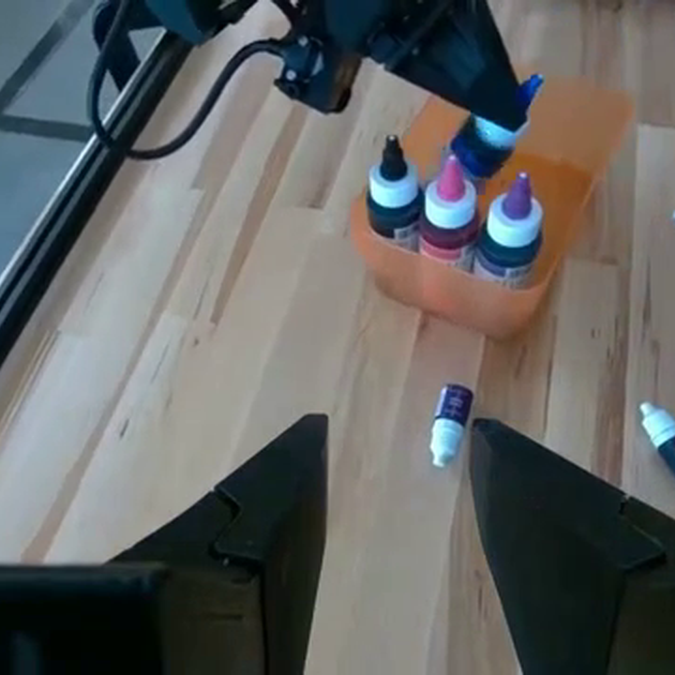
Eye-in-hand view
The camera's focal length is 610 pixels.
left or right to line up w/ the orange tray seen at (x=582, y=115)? Looks like right.
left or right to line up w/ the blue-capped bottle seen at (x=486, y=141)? Looks like right.
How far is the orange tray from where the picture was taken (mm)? That's 450 mm.
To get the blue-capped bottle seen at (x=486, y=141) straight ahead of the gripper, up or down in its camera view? Direction: up.
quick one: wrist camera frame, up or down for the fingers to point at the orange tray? Camera frame says up.
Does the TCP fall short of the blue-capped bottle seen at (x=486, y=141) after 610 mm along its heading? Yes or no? No
